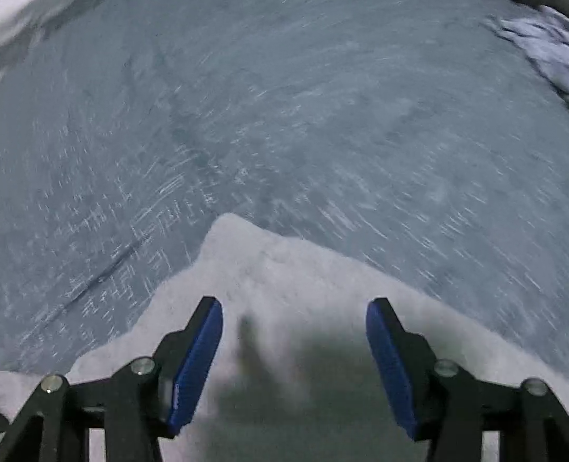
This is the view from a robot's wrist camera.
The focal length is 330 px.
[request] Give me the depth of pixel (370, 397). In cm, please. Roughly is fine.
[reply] 14 centimetres
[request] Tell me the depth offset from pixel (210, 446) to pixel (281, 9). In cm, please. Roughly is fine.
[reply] 20 centimetres
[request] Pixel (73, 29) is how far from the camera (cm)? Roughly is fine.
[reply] 41 centimetres
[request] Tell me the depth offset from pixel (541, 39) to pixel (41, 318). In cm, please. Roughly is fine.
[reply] -7 centimetres
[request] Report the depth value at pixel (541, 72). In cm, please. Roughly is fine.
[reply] 25 centimetres
